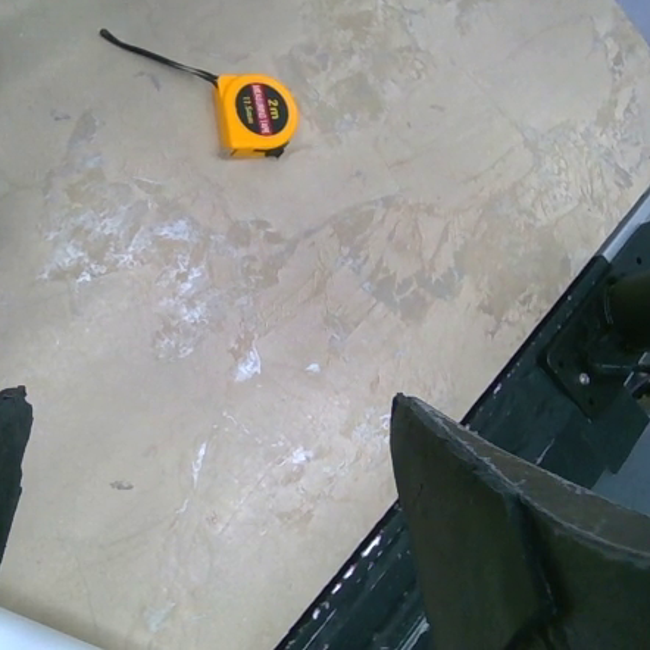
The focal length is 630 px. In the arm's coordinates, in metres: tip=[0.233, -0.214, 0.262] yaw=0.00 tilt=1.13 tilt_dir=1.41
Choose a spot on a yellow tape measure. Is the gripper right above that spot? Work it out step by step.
Yellow tape measure: pixel (253, 112)
Where the gripper would land: (96, 445)
Offset right in the image ≈ 0.090 m
Offset up in the image ≈ 0.224 m
Image right, in the arm's axes = (cos(yaw), sin(yaw)) = (cos(0.00), sin(0.00)) = (1.000, 0.000)
Image up, in the arm's axes = (-sin(yaw), cos(yaw)) = (0.000, 1.000)
Move = offset right · image right + offset up · image up = 0.090 · (1.000, 0.000) + 0.224 · (0.000, 1.000) = (0.090, 0.224) m
Goal = tip + move = (0.233, -0.214) + (0.090, 0.224) = (0.323, 0.010) m
Distance to move = √(0.090² + 0.224²) = 0.241 m
Lined up (within 0.02 m)? 0.241 ≥ 0.02, so no
